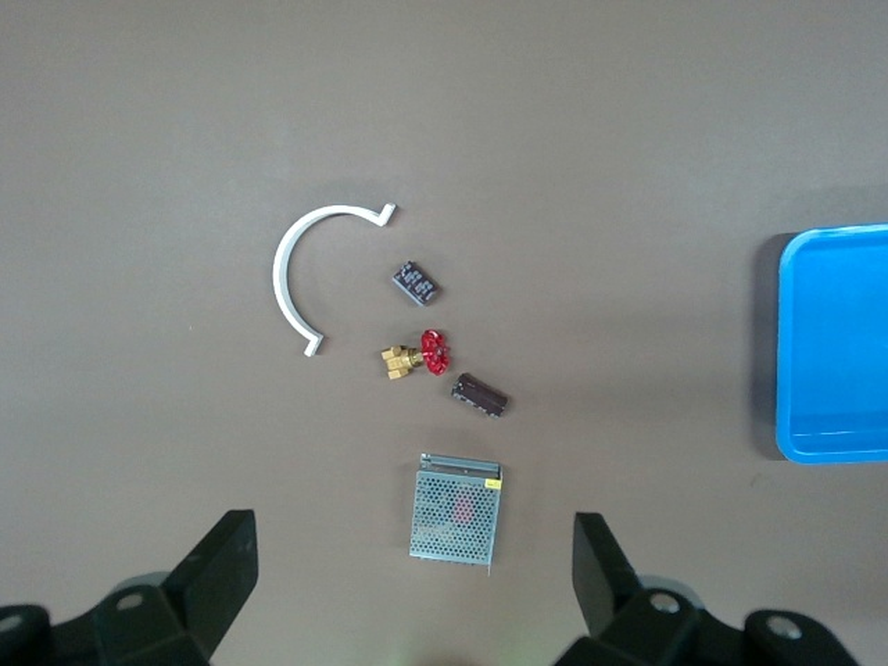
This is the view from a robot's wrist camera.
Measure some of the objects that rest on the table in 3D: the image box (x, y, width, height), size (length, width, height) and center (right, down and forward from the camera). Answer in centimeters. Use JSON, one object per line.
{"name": "white curved plastic part", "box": [272, 203, 123, 154], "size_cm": [19.5, 9.4, 2.4], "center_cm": [-14.3, -8.1, 62.0]}
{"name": "metal power supply", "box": [409, 454, 93, 118], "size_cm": [12.0, 9.8, 3.8], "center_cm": [1.4, 21.2, 64.6]}

